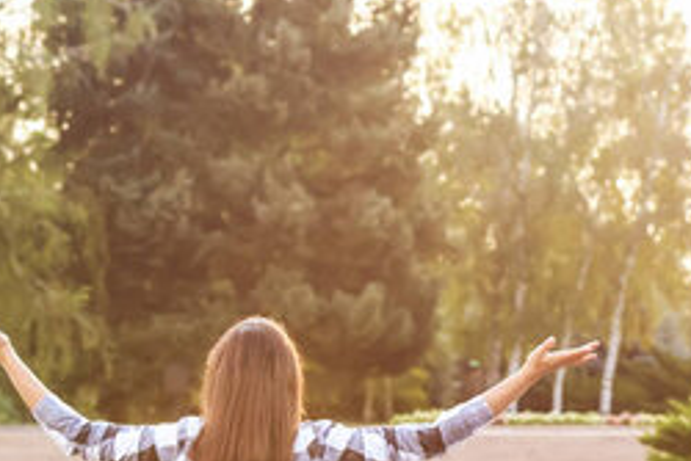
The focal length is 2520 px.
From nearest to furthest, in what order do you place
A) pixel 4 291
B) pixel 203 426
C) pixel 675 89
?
pixel 203 426 < pixel 4 291 < pixel 675 89

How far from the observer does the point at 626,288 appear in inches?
2631

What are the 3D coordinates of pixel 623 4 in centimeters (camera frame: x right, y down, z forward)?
(700, -570, 6389)

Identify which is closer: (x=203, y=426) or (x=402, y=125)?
(x=203, y=426)

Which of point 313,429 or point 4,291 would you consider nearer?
point 313,429

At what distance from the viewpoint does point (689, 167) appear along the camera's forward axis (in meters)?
72.6

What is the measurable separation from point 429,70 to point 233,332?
58350 mm

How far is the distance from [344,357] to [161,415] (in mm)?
4366

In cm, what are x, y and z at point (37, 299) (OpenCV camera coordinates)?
(-568, 127, 4640)

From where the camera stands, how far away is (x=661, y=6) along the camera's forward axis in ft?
213

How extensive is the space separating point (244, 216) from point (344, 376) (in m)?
4.35

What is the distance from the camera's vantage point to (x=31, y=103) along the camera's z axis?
4652 cm

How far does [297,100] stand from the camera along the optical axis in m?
58.1

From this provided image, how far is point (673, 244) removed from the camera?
6726 centimetres

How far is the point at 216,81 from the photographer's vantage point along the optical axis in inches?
2257

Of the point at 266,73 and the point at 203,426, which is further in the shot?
the point at 266,73

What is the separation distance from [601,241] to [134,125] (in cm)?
1470

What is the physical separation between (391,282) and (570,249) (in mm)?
9564

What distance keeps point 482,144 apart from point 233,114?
28.8 ft

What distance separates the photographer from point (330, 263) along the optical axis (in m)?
58.0

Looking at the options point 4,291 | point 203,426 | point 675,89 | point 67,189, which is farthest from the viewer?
point 675,89

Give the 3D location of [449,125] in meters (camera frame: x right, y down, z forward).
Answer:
(2.63, -2.67, 64.32)

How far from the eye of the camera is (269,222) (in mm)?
55916
